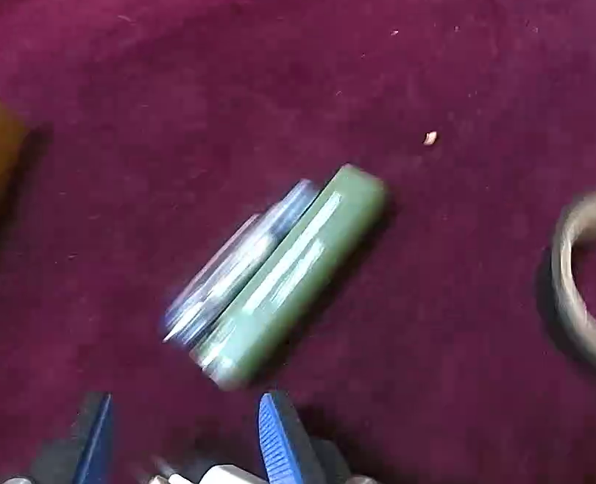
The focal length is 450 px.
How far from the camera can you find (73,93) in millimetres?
226

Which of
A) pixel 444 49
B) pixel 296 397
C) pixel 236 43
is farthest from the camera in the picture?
pixel 236 43

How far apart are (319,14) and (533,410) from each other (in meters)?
0.20

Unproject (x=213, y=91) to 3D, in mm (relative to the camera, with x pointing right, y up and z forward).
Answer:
(-37, 70, 201)

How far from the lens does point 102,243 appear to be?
173 mm

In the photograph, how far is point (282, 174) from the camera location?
172mm

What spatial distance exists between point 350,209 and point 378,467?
80 millimetres

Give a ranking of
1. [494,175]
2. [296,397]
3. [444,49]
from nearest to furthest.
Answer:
[296,397] → [494,175] → [444,49]

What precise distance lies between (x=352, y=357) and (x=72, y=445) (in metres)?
0.09

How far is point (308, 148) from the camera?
176mm

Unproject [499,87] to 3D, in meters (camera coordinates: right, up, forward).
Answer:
(0.090, 0.066, 0.174)

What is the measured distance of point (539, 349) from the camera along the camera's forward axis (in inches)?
5.01

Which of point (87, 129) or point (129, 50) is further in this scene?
point (129, 50)

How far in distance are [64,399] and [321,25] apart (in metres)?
0.20

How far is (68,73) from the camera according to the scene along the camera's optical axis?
0.24 m

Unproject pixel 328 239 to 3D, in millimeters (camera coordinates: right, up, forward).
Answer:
(10, 1, 143)

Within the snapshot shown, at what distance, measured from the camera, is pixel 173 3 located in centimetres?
24.6

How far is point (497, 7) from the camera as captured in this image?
0.645 feet

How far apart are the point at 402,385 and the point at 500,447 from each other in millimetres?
38

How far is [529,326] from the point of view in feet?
0.43

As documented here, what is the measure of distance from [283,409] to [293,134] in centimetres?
11.2

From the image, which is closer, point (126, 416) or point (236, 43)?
point (126, 416)

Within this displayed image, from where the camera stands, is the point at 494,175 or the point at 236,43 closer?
the point at 494,175
